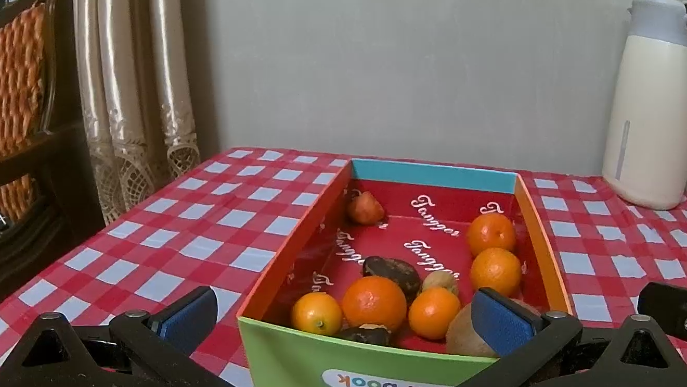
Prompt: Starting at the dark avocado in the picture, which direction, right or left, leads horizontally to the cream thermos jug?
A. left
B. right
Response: B

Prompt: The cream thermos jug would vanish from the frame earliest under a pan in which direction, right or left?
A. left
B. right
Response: A

